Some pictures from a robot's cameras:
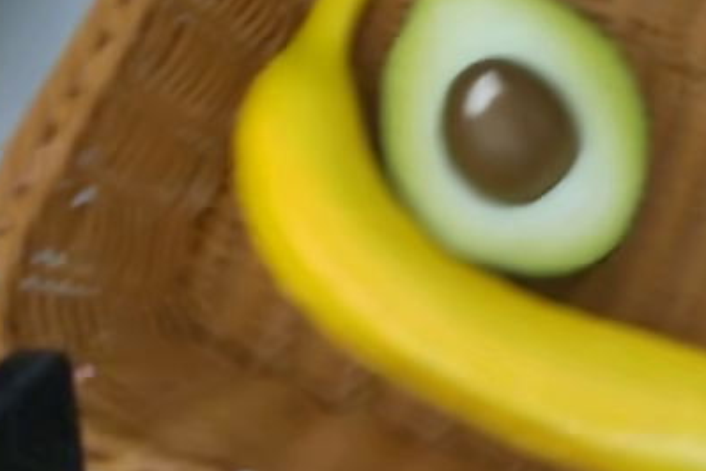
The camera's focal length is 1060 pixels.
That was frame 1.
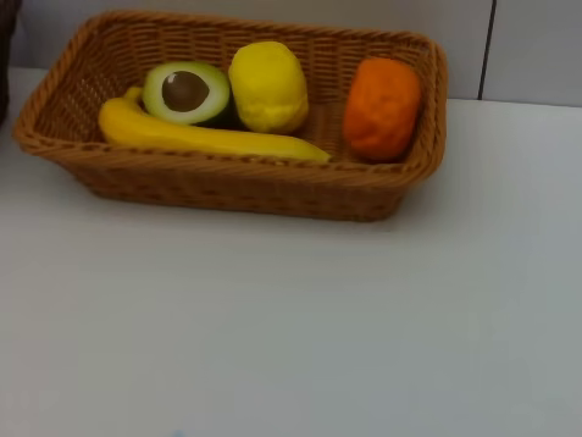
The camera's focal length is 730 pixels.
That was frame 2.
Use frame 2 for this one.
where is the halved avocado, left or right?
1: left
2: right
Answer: 1
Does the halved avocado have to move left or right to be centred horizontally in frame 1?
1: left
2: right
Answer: 1
